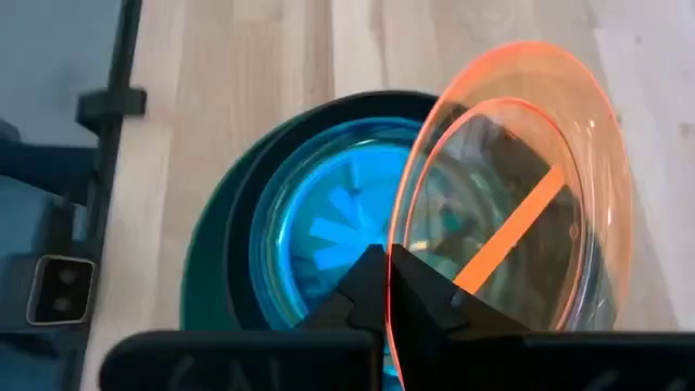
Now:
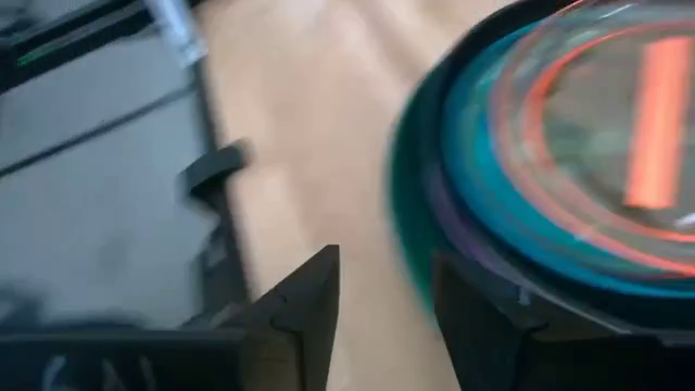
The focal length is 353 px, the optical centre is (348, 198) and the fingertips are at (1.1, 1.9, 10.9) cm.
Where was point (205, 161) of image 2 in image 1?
[103, 95]
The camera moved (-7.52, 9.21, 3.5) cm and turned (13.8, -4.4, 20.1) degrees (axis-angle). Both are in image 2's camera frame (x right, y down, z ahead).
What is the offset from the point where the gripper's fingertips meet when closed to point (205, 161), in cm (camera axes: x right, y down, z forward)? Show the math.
In image 1: (103, 95)
Lens distortion: small
Without the rotation = (103, 95) rotated by (-13.8, 4.4, -20.1) degrees = (139, 263)
Disparity in y = 263 − 161 = 102 px
Pixels from centre = 263 − 198 = 65 px
Depth = (focal length × move down − pixels from centre × move ahead) ÷ disparity = (353 × 9.21 − 65 × 3.5) ÷ 102 = (3251.13 − 227.5) ÷ 102 = 3023.63 ÷ 102 = 29.6 cm
Right of the camera = (x − centre x) × depth ÷ focal length = (205 − 348) × 29.6 ÷ 353 = -12.0 cm
Down from the camera = (y − centre y) × depth ÷ focal length = (161 − 198) × 29.6 ÷ 353 = -3.1 cm
From the fingertips = (right, down, depth) − fingertips = (-12.0, -3.1, 29.6) − (1.1, 1.9, 10.9) = (-13.1, -5.0, 18.7) cm
Between the fingers? no
